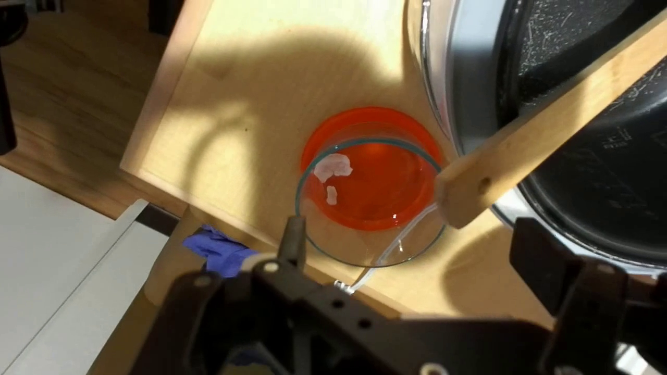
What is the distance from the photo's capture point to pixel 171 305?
0.318 ft

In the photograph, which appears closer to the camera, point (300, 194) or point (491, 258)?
point (300, 194)

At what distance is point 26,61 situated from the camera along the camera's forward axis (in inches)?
49.91

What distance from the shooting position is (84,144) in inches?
55.70

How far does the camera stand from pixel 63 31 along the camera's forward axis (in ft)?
3.99

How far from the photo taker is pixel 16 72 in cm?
128.9

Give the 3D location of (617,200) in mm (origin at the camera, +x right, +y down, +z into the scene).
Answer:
(180, 8, 246)

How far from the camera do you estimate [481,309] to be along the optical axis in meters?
0.57

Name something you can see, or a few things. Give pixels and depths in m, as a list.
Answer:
- wooden spatula (558, 122): 0.175 m

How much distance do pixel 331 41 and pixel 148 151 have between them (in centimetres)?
25.0

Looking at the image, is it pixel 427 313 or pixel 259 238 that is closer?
pixel 259 238

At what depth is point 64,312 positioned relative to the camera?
44.37 inches

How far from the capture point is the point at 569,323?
8.5 cm

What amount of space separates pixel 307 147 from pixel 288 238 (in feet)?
1.00

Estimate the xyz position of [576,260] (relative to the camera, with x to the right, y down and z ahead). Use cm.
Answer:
(7.9, 2.4, 12.6)

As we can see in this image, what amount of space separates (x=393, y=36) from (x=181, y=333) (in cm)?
35.2

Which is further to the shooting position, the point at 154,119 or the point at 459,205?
the point at 154,119

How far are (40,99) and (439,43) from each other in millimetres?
1587
